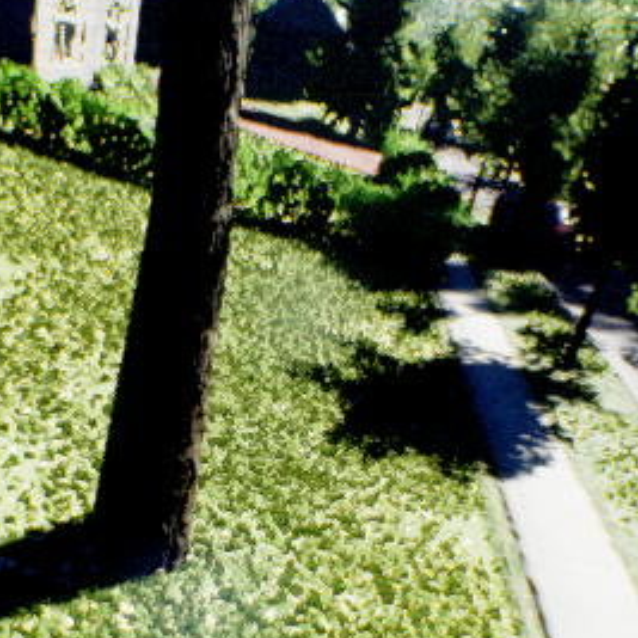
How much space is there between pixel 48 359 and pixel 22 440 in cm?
182

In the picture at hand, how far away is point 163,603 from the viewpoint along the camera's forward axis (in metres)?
5.57

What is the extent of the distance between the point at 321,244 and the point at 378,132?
28.2 metres

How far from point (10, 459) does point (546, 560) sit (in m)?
5.50

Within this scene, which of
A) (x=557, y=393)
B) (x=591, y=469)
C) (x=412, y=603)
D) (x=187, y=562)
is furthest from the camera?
(x=557, y=393)

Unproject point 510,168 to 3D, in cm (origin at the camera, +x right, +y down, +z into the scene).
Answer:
(484, -368, 2118)

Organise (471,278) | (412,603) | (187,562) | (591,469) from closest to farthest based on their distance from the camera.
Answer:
(187,562) < (412,603) < (591,469) < (471,278)

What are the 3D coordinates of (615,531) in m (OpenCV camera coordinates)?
(3.42, 2.52, 8.91)

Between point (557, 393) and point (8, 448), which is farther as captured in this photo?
point (557, 393)

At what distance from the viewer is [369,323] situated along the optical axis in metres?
14.1

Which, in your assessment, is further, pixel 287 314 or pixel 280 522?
pixel 287 314

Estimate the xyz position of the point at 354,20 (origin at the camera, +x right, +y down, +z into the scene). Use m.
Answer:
(1.58, -14.64, 41.94)

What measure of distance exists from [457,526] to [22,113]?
15517mm

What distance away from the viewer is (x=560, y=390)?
1307 cm

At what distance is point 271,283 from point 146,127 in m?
6.02

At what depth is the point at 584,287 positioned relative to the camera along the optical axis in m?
21.9

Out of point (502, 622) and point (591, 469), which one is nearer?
point (502, 622)

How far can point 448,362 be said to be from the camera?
13266 mm

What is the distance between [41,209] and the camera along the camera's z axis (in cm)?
1341

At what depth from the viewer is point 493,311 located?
1698 cm

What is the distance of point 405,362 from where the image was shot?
12.6 meters

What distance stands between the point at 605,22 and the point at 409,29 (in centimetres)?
2415

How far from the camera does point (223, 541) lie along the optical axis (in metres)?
6.62
